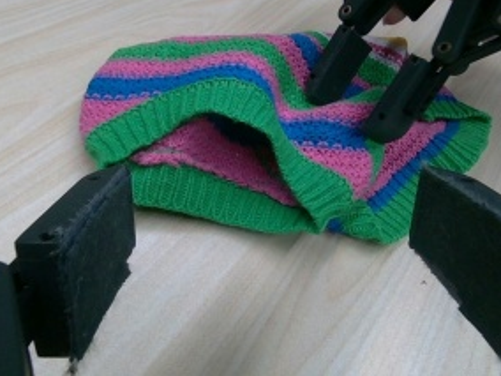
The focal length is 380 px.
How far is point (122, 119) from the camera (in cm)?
16.8
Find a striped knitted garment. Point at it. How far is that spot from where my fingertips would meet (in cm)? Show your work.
Where the fingertips would meet: at (272, 189), depth ≈ 11.4 cm
Striped knitted garment: at (246, 159), depth ≈ 17.5 cm
Ahead = object depth - fingertip depth = 17.5 - 11.4 = 6.1 cm
Right of the fingertips ≈ -0.7 cm
Down from the fingertips ≈ -1.0 cm
Straight-line distance = √(ahead² + right² + down²) = √(6.1² + (-0.7)² + (-1.0)²) = 6.2 cm
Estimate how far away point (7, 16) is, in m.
0.235
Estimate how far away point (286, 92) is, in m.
0.193
